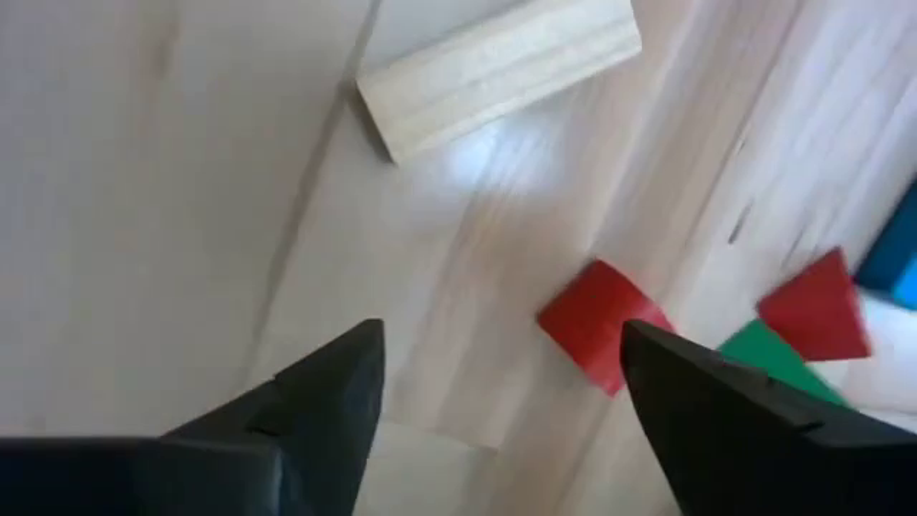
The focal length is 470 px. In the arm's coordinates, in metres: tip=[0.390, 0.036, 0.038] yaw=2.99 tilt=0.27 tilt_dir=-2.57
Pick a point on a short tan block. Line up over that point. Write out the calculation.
Short tan block: pixel (495, 72)
Where the gripper would land: (471, 295)
Gap right in the picture: about 0.001 m
Gap up in the picture: about 0.064 m
Picture right, in the arm's axes = (cos(yaw), sin(yaw)) = (cos(2.99), sin(2.99)) = (-0.989, 0.151)
Picture up, in the arm's axes = (-sin(yaw), cos(yaw)) = (-0.151, -0.989)
Move = gap right * picture right + gap up * picture up = 0.001 * (-0.989, 0.151) + 0.064 * (-0.151, -0.989) = (-0.011, -0.063) m
Target = tip + move = (0.390, 0.036) + (-0.011, -0.063) = (0.379, -0.027) m
Distance to move = sqrt((-0.011)^2 + (-0.063)^2) = 0.064 m
Lined up to begin with (within 0.02 m)? 0.064 >= 0.02, so no
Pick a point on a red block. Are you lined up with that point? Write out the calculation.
Red block: pixel (602, 323)
Where the gripper would land: (471, 295)
Gap right in the picture: about 0.038 m
Gap up in the picture: about -0.006 m
Picture right, in the arm's axes = (cos(yaw), sin(yaw)) = (cos(2.99), sin(2.99)) = (-0.989, 0.151)
Picture up, in the arm's axes = (-sin(yaw), cos(yaw)) = (-0.151, -0.989)
Move = gap right * picture right + gap up * picture up = 0.038 * (-0.989, 0.151) + (-0.006) * (-0.151, -0.989) = (-0.037, 0.012) m
Target = tip + move = (0.390, 0.036) + (-0.037, 0.012) = (0.353, 0.048) m
Distance to move = sqrt((-0.037)^2 + 0.012^2) = 0.039 m
Lined up (within 0.02 m)? 0.039 >= 0.02, so no
